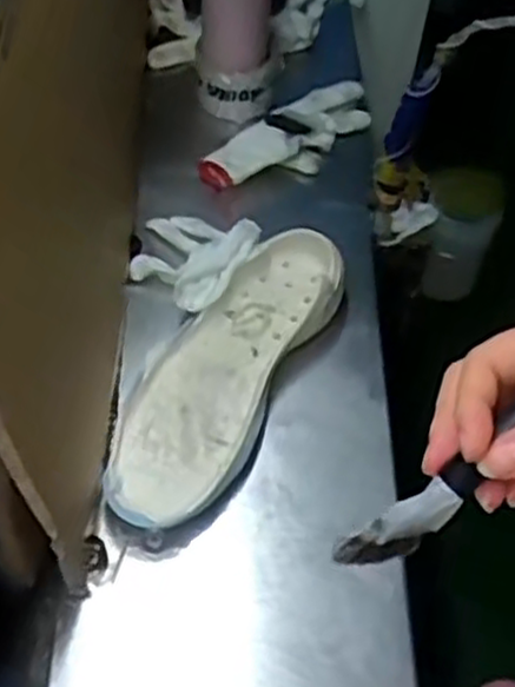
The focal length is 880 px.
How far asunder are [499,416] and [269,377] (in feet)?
1.13

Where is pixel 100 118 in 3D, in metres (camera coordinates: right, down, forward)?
(-0.169, -0.242, 0.933)

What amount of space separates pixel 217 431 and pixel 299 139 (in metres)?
0.32

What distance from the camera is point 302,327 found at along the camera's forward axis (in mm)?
699

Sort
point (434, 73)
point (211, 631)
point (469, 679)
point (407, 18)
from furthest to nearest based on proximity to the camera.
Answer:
point (469, 679) > point (407, 18) > point (434, 73) > point (211, 631)

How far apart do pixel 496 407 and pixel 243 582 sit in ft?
1.01

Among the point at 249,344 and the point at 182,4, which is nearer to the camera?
the point at 249,344

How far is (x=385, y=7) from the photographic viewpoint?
108.5 centimetres

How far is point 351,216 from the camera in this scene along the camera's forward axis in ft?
2.69

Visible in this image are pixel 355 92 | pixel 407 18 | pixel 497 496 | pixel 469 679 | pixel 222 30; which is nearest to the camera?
pixel 497 496

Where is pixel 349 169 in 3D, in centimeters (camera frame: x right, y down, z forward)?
(9.4, -17.9, 90.0)

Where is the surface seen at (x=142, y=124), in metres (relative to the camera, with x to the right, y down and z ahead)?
(-0.126, -0.239, 0.949)

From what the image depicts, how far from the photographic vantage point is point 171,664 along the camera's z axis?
58.5 cm

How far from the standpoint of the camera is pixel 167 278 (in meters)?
0.76

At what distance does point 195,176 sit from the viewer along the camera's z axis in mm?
832

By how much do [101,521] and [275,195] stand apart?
0.36 m

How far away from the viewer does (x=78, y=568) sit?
59.6cm

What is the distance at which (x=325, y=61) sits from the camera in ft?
3.24

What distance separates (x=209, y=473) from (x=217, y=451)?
0.059 ft

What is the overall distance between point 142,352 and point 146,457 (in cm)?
17.6

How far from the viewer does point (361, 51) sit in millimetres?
1111

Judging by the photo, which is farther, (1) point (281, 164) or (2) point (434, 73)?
(1) point (281, 164)
